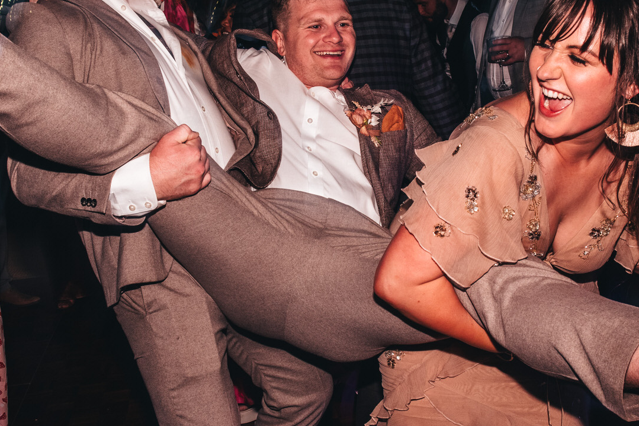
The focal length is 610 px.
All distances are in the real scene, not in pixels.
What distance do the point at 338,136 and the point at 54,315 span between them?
2636mm

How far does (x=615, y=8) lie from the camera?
1067 mm

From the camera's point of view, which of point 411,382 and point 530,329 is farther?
point 411,382

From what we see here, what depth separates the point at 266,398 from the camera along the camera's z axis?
5.59 ft

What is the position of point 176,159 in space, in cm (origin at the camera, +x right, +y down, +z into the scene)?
(-27, -10, 118)

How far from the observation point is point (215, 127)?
1.54 m

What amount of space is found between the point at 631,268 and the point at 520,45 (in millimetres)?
1314

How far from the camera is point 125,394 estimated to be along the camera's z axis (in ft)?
9.13

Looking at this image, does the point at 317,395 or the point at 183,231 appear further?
the point at 317,395

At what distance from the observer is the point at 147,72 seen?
1382 mm

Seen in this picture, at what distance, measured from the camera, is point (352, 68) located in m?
2.15

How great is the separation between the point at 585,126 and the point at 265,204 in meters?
0.74

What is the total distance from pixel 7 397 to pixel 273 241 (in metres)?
1.56

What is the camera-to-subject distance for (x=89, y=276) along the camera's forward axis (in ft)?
12.9

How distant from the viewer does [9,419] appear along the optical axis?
267 centimetres

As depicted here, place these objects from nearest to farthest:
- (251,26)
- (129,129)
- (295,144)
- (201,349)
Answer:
(129,129) → (201,349) → (295,144) → (251,26)

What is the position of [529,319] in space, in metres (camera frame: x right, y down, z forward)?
(0.33, 0.16, 0.95)

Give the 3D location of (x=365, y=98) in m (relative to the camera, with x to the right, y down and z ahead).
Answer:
(0.14, -0.35, 1.87)

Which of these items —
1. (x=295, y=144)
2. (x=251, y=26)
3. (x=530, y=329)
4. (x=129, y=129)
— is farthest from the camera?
(x=251, y=26)

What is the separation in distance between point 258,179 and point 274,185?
0.05 m

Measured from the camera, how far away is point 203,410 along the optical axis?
1.43 meters

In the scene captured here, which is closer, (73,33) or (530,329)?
(530,329)

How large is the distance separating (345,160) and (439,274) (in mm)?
722
